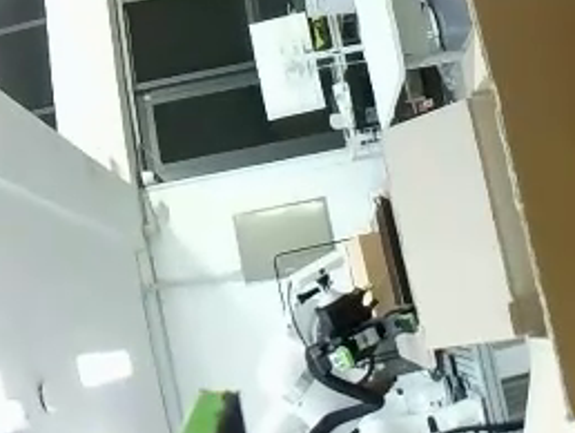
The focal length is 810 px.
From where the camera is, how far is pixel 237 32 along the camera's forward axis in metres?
5.950

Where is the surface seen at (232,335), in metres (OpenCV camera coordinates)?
(-0.386, 0.817, 5.490)

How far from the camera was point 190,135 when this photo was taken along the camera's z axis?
5.793 metres

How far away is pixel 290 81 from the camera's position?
464.4 centimetres

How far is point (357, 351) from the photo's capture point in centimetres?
103.3

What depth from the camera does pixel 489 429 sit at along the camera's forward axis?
230.7cm

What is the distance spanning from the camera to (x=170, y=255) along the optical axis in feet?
18.333

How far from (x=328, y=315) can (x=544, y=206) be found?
69.8cm

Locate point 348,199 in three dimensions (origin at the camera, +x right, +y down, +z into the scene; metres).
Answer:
(0.424, -0.115, 5.585)

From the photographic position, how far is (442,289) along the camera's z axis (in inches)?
33.18

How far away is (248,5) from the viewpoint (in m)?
5.960

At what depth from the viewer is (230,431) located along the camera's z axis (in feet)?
0.461

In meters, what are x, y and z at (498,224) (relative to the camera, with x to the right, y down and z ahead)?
(0.200, 0.008, 0.747)
